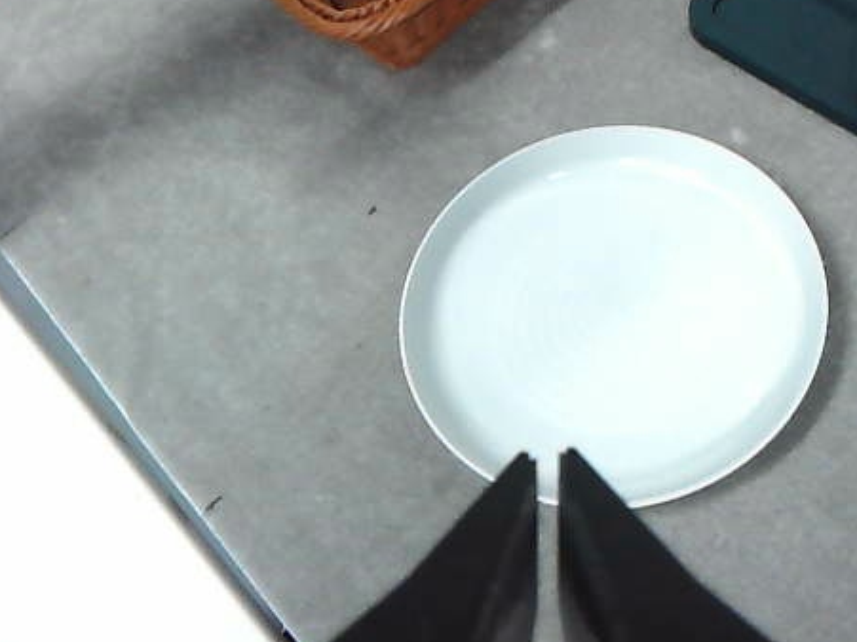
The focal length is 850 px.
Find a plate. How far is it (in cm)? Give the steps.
Pixel: (614, 299)
Edge pixels: (402, 307), (825, 324)
Span in pixels = sqrt((825 - 402)^2 + (324 - 307)^2) = 423 px
True span: about 18.4 cm
Depth = focal length * true span / span in pixels = 850 * 18.4 / 423 = 37.0 cm
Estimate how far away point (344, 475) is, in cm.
37.4
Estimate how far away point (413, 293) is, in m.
0.40
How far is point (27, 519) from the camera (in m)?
0.39
